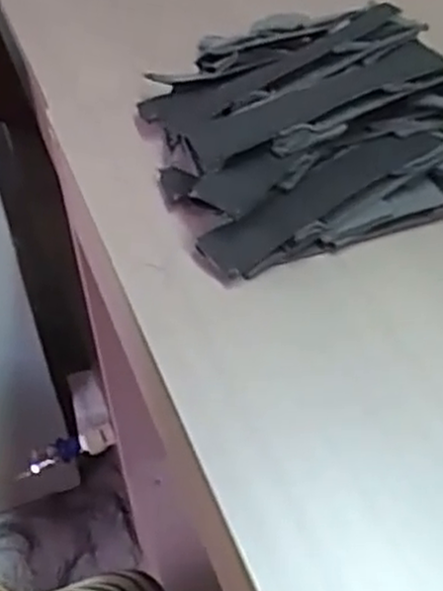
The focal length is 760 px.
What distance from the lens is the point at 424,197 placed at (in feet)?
1.74

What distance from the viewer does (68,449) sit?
3.388ft

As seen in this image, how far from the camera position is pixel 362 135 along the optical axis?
53.8 cm

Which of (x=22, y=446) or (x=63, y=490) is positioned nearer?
(x=22, y=446)

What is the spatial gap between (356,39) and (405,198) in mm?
121

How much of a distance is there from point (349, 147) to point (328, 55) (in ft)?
0.23

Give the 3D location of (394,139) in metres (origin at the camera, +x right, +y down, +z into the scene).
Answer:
(0.123, -0.111, 0.545)

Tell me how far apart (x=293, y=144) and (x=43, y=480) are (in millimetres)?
893

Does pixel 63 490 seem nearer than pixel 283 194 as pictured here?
No

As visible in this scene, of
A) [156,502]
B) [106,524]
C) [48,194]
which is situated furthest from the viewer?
[48,194]

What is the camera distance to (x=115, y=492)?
4.072ft

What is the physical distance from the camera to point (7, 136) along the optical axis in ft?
5.56

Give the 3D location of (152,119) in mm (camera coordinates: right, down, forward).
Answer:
(-55, -142, 620)

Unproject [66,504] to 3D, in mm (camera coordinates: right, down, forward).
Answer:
(-255, 344, 1228)

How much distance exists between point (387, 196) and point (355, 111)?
0.202 ft

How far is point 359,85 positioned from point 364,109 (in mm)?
17

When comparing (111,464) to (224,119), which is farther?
(111,464)

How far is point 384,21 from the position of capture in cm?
56.0

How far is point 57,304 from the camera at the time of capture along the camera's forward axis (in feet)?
3.92

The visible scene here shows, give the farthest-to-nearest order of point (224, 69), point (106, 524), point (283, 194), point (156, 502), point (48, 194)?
1. point (48, 194)
2. point (106, 524)
3. point (156, 502)
4. point (224, 69)
5. point (283, 194)

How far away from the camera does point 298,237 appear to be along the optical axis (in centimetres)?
49.8

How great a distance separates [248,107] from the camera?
53.8 centimetres

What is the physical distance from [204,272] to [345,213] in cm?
10.4
